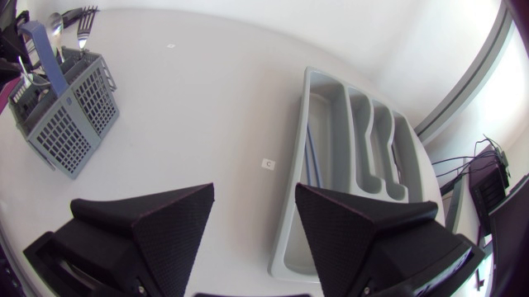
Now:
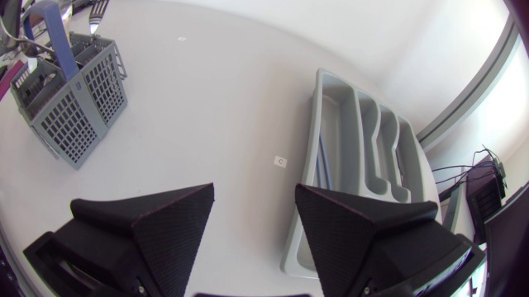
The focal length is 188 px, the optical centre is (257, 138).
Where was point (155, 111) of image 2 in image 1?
[145, 120]
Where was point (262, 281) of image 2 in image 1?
[252, 284]
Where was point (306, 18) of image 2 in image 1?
[295, 17]
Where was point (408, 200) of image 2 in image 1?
[405, 198]
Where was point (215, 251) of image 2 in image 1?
[204, 254]
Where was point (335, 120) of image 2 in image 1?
[326, 118]
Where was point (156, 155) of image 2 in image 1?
[146, 163]
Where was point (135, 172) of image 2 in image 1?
[127, 179]
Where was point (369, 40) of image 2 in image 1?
[360, 34]
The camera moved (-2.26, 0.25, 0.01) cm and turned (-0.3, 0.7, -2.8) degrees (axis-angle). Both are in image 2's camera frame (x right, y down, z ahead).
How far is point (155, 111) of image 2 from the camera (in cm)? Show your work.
Same point in image 1: (145, 120)
Lens distortion: too large to triangulate
Depth by eye ≈ 26.3 cm
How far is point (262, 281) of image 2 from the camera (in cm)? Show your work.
Same point in image 1: (252, 284)
Lens distortion: too large to triangulate
Depth by eye ≈ 17.3 cm
